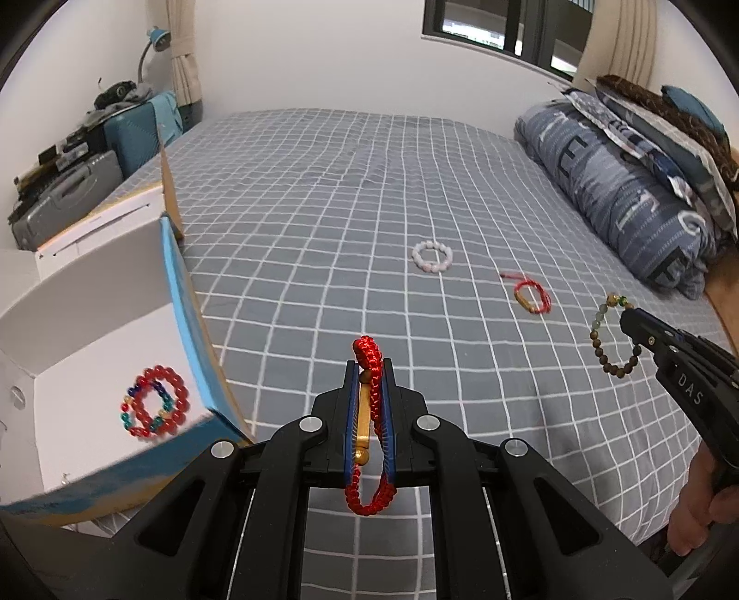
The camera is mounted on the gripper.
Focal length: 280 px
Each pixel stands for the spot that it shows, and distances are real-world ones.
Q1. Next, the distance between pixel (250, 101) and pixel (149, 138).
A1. 0.463 m

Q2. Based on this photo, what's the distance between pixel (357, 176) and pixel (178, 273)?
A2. The distance is about 0.531 m.

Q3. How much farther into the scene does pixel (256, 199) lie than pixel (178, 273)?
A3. Roughly 0.321 m farther from the camera.

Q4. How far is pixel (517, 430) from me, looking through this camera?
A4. Around 0.236 m.

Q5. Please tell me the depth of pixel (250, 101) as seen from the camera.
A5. About 0.926 m from the camera.

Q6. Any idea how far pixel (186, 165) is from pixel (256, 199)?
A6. roughly 0.418 m

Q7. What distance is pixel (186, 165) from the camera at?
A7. 0.672 m.

